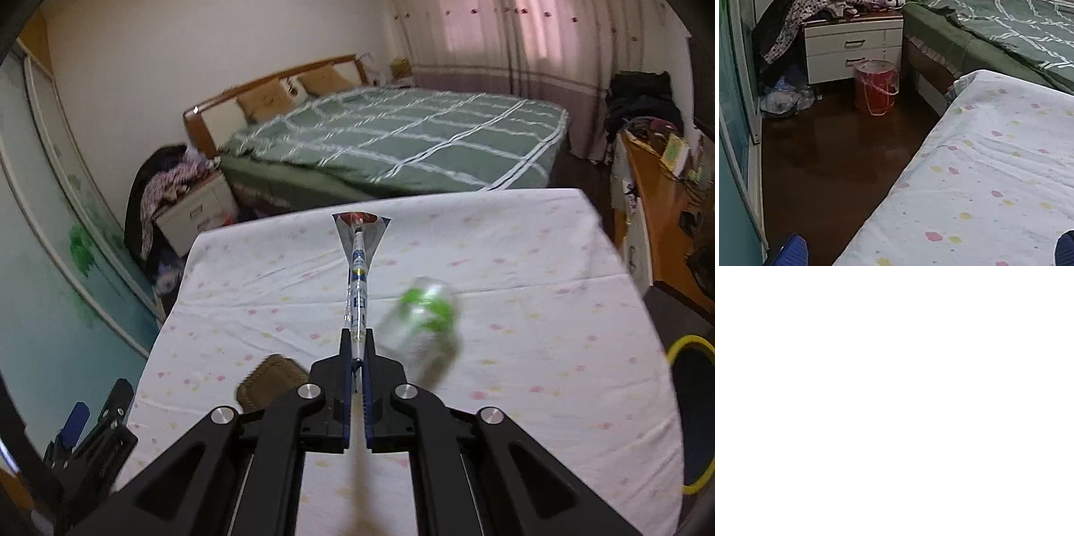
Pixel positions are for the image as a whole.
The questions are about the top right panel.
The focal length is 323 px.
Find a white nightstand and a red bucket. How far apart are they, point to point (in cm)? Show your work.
White nightstand: pixel (852, 48), depth ≈ 175.5 cm
Red bucket: pixel (876, 85), depth ≈ 172.5 cm
Difference in the image plane ≈ 27.5 cm
Depth difference = 175.5 - 172.5 = 3.0 cm
Total distance = √(difference in the image plane² + depth difference²) = √(27.5² + 3.0²) = 27.7 cm
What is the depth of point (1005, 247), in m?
0.21
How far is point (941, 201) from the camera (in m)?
0.24
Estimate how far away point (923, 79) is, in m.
1.78
